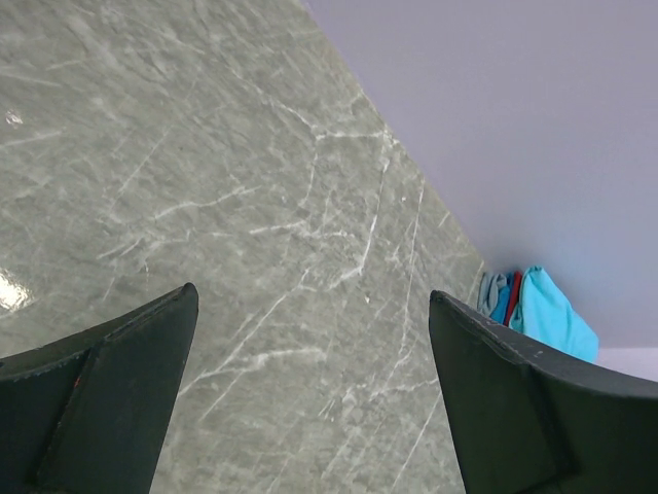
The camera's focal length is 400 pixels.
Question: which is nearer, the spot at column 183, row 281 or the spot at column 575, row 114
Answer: Going with the spot at column 183, row 281.

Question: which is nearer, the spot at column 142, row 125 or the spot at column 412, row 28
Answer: Going with the spot at column 142, row 125.

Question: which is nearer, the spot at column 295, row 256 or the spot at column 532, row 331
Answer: Going with the spot at column 295, row 256.

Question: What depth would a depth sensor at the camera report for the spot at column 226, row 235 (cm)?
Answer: Its depth is about 40.3 centimeters.

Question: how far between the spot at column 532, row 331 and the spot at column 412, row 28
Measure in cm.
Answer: Around 53.4 centimeters, point to point.

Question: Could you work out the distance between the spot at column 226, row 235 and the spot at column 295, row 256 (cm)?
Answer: About 9.1 centimeters apart.

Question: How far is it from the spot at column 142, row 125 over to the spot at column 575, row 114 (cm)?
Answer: About 54.7 centimeters, straight-line.

